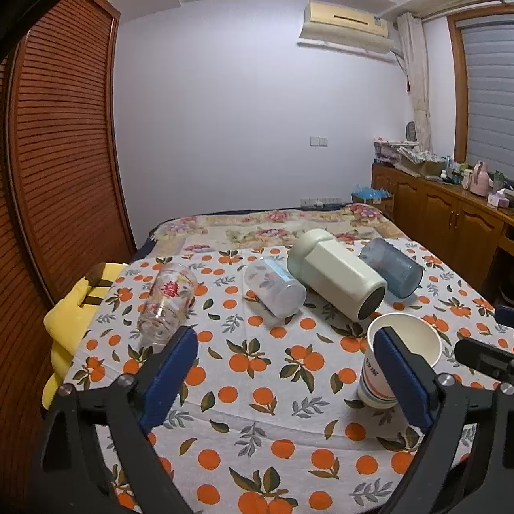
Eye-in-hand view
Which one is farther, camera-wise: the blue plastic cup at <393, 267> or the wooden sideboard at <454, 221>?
The wooden sideboard is deeper.
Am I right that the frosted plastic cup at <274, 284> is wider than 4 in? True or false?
false
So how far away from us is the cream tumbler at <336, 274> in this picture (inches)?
The depth is 12.2 in.
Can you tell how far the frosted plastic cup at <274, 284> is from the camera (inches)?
Roughly 12.3 in.
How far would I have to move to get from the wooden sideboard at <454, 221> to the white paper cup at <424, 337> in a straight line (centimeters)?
Estimated: 156.4 cm.
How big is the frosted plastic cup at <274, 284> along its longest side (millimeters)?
I'd say 96 mm.
